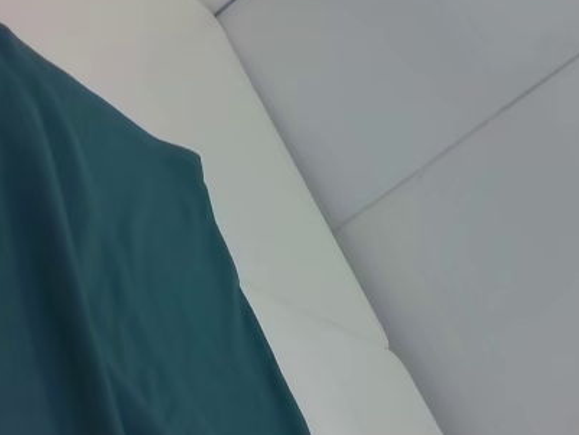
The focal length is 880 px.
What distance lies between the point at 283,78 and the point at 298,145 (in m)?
0.103

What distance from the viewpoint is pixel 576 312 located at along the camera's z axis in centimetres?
94.7

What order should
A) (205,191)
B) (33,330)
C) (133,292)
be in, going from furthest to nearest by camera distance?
(205,191) > (133,292) > (33,330)

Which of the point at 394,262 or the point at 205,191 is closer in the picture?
the point at 205,191

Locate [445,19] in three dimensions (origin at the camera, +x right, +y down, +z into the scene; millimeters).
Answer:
(197, -250, 1116)

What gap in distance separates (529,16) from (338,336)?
0.482 meters

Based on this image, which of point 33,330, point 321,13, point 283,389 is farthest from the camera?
point 321,13

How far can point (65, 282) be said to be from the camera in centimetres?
45.2

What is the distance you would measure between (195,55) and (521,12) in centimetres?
39.7

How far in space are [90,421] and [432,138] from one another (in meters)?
0.753

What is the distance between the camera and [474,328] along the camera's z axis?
3.264 feet

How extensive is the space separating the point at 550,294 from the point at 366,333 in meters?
0.211

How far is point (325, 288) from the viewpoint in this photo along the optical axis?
908 millimetres

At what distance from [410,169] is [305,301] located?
32.4cm

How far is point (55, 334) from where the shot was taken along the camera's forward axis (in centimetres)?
43.1

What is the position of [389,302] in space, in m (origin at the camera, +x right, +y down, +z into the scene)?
(0.120, 0.103, 1.051)

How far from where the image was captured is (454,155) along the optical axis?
106.4 centimetres

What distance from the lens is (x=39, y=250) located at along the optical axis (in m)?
0.465

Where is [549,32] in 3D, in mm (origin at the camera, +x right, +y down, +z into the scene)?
(308, -219, 1048)

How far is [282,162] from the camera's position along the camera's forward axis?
109.1 cm

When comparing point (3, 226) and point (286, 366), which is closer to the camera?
point (3, 226)

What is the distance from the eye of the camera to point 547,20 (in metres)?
1.053

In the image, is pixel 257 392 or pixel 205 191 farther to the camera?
pixel 205 191
